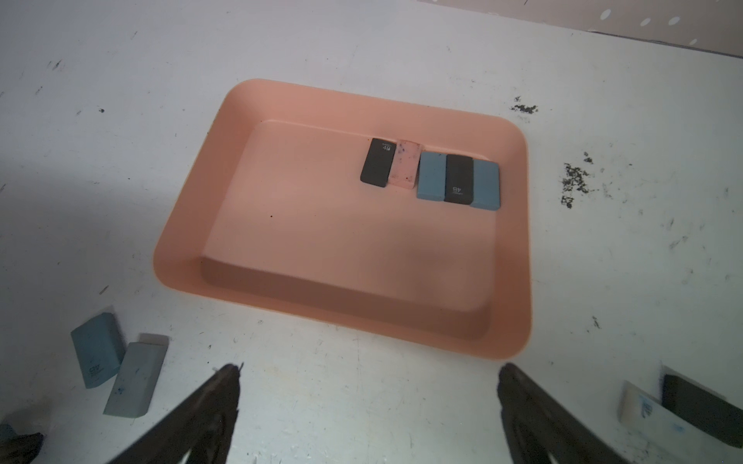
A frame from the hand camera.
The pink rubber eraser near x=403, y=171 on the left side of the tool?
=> no
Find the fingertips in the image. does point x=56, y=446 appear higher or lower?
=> Point x=56, y=446 is lower in the image.
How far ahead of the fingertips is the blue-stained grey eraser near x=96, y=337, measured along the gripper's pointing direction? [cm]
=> Approx. 7.9 cm.
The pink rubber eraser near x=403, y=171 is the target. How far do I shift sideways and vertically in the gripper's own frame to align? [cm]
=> In the gripper's own frame, pointing the fingers straight at the pink rubber eraser near x=403, y=171 calls for a shift of 3.1 cm to the right and 2.4 cm up.
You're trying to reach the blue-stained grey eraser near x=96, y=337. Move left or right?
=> My answer: left.
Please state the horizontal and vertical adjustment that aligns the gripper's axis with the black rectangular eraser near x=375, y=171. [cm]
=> To center the black rectangular eraser near x=375, y=171 on the tool axis, the gripper moves 0.4 cm to the right and 2.5 cm up.
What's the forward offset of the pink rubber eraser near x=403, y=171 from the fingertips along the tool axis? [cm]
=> Approximately 18.0 cm.
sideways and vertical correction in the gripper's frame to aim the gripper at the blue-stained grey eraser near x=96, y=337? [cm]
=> You'd move 20.9 cm to the left and 6.9 cm down.
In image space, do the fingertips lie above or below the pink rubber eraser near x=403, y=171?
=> In the camera image, the fingertips are below the pink rubber eraser near x=403, y=171.
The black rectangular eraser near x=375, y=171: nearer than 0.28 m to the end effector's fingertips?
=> yes
